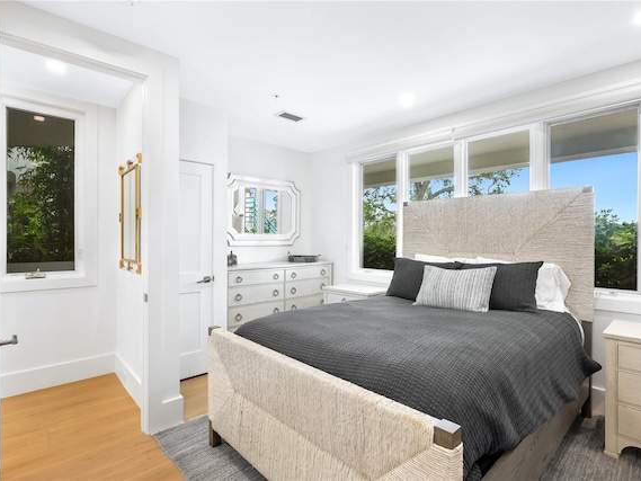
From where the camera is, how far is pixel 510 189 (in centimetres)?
309

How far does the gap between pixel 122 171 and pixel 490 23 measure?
2.95 metres

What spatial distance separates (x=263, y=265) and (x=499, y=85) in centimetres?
283

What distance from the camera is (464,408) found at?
1201 millimetres

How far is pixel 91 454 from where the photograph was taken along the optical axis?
2.08 metres

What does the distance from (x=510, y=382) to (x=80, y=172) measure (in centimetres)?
361

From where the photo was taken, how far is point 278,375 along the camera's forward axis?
1.60 m

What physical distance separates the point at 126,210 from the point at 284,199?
6.91 ft

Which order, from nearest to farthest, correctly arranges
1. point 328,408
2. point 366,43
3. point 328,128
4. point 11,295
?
point 328,408 < point 366,43 < point 11,295 < point 328,128

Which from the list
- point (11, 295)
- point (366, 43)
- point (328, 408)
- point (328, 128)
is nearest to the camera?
point (328, 408)

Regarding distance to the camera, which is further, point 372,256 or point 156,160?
point 372,256

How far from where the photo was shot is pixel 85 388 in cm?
298

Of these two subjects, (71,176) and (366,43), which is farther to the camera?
(71,176)

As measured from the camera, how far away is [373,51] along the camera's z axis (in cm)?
233

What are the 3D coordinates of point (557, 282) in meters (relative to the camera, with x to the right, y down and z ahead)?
(1.77, 0.31, 2.56)

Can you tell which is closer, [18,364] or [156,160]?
[156,160]

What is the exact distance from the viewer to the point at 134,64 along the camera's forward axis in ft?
7.42

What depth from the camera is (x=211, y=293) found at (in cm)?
334

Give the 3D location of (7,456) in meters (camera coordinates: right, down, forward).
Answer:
(-1.78, 1.23, 2.06)

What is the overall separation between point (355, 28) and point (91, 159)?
2.59 meters

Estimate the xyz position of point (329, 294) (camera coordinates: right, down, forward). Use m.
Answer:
(0.11, 0.62, 4.01)

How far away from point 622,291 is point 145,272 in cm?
337

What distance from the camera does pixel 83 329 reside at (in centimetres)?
318
